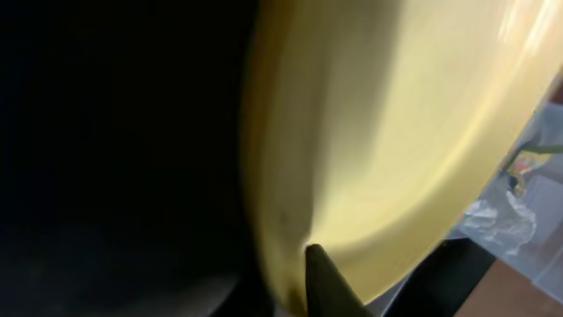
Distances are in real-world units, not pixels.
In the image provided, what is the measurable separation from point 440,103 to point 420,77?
0.084ft

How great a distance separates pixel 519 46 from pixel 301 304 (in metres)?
0.166

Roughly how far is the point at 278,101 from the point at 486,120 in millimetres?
152

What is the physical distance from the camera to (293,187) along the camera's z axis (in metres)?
0.088

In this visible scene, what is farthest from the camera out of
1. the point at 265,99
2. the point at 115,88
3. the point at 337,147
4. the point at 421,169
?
the point at 421,169

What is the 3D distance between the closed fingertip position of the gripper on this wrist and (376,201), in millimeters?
59

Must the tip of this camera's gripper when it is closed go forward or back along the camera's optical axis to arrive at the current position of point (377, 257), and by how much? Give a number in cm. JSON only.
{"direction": "forward", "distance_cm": 4.6}

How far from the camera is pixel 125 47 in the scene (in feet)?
0.149

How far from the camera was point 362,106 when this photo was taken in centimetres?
9.6

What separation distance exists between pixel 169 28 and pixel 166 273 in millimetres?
58

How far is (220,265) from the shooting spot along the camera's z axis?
3.26 inches

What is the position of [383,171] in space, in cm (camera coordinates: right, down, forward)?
(4.4, 0.5, 12.4)

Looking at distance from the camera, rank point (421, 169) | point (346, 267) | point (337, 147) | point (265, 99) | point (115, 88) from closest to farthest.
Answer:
point (115, 88)
point (265, 99)
point (337, 147)
point (346, 267)
point (421, 169)

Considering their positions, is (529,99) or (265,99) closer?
(265,99)

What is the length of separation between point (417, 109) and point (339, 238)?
0.063 metres

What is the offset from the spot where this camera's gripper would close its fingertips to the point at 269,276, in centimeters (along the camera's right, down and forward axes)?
(-0.3, 0.0, -1.2)

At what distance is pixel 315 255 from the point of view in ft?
0.269

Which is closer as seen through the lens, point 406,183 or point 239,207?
point 239,207

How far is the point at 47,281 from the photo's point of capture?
54 millimetres

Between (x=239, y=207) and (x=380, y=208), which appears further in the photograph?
(x=380, y=208)

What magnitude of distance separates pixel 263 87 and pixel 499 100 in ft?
0.527

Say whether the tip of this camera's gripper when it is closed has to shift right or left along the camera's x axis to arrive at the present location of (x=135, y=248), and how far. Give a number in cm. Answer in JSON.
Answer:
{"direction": "left", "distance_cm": 3.2}

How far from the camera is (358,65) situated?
8.6 centimetres

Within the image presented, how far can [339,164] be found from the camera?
0.102m

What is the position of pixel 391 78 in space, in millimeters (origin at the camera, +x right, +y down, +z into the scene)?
(37, -28, 99)

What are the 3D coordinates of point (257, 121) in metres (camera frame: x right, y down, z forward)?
(-0.006, -0.009, 0.070)

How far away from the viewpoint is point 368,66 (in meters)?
0.089
